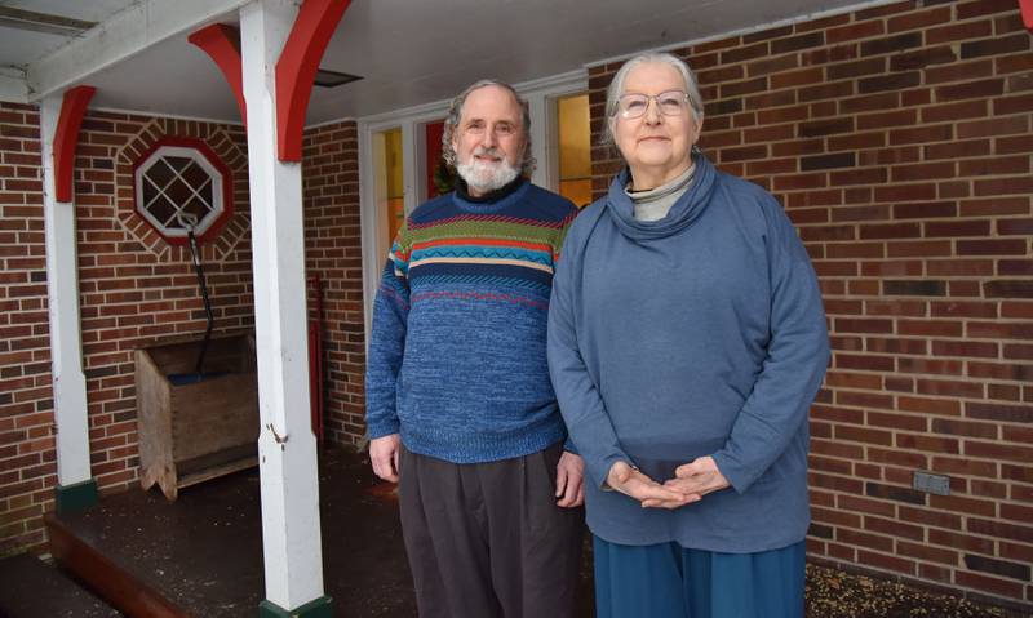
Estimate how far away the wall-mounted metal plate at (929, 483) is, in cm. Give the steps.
Edge pixels: (913, 479), (950, 487)
True size ≈ 14.9 cm
Size in pixels = √((950 − 913)² + (487 − 479)²) = 38 px
Focal length ≈ 760 px
Depth = focal length × true size ÷ size in pixels = 760 × 14.9 ÷ 38 = 298.0 cm
